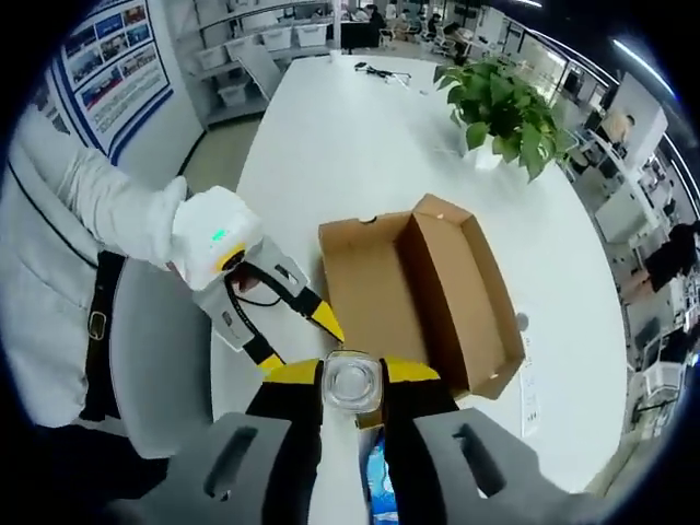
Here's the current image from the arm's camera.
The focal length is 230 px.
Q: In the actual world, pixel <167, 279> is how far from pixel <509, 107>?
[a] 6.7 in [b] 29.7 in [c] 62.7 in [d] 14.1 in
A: [b]
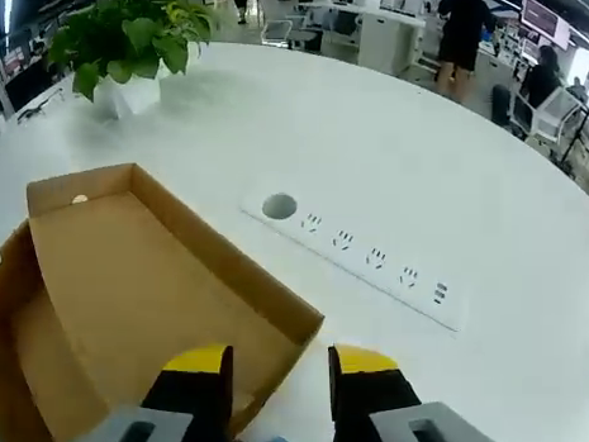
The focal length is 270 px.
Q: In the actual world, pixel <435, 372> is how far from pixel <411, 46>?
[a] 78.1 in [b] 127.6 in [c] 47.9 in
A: [b]
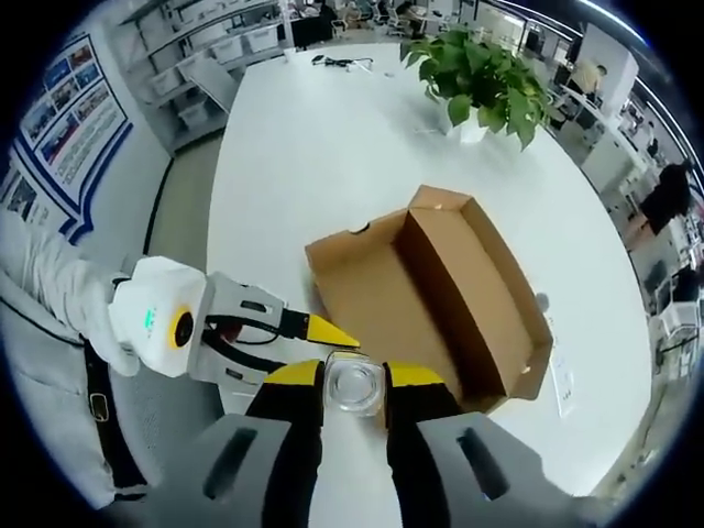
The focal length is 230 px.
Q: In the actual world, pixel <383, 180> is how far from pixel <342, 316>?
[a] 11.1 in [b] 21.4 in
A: [a]
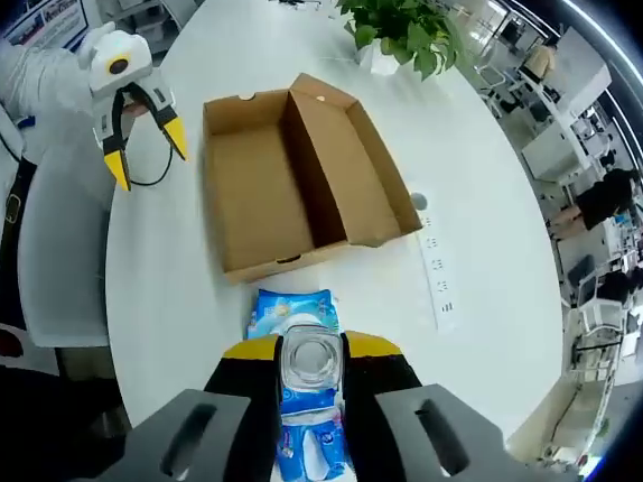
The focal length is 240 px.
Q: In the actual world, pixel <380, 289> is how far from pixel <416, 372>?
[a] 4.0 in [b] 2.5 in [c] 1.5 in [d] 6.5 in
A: [d]
